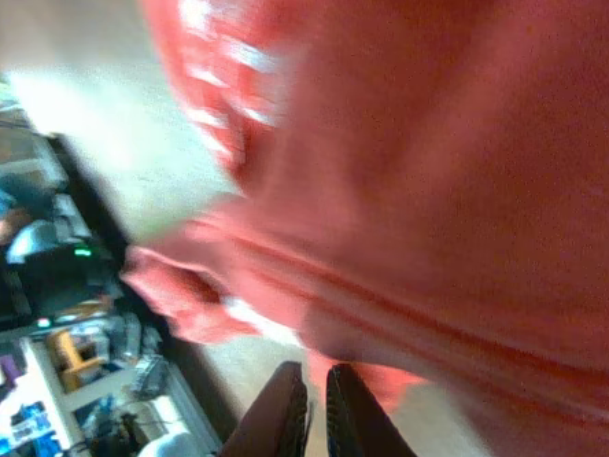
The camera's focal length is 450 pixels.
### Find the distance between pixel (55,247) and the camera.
0.427 meters

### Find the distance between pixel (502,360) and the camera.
0.133 meters

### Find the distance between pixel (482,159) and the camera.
0.124 meters

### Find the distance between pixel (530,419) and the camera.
0.135 meters

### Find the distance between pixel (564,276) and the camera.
0.120 meters

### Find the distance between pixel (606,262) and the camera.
0.114 meters

